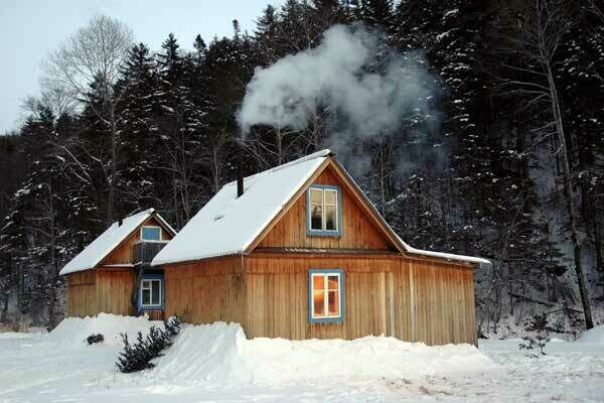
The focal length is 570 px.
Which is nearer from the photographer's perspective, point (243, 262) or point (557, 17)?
point (243, 262)

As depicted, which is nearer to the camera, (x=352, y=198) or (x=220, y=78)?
(x=352, y=198)

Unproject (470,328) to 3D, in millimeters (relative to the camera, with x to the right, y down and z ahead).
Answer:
(6000, 4531, 20219)

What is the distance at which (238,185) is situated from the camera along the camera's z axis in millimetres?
21141

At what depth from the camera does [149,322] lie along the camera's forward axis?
1107 inches

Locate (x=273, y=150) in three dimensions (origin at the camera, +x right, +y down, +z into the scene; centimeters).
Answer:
(-178, -315, 3522)

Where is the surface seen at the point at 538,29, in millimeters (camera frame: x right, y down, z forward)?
(10658, -7749, 25656)

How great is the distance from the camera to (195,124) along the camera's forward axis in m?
39.2

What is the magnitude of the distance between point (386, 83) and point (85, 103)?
1900 centimetres

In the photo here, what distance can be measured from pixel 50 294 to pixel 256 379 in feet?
103

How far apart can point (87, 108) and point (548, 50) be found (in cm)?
2768

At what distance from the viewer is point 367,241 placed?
18812mm

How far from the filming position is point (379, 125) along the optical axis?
1416 inches

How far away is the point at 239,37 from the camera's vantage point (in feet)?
177

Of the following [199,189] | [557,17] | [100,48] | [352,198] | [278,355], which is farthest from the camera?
[199,189]

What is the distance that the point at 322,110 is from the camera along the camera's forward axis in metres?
31.7

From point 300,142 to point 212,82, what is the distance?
10.5 metres

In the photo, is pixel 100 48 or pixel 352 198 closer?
pixel 352 198

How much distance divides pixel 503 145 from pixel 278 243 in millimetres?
26608

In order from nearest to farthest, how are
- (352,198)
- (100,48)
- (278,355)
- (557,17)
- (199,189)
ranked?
(278,355), (352,198), (557,17), (100,48), (199,189)

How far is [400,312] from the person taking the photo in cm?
1880

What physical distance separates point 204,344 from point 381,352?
17.4 feet

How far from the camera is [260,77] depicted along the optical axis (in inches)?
1117
